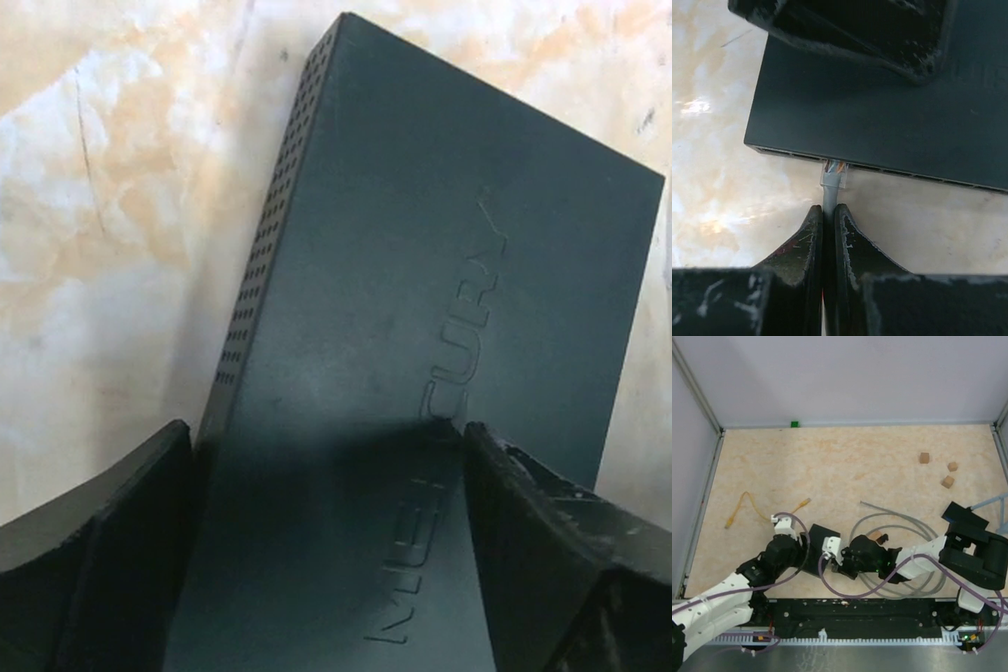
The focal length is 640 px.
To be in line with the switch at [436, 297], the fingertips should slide 0.024m right.
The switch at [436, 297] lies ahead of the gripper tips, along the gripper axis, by 0.024m.
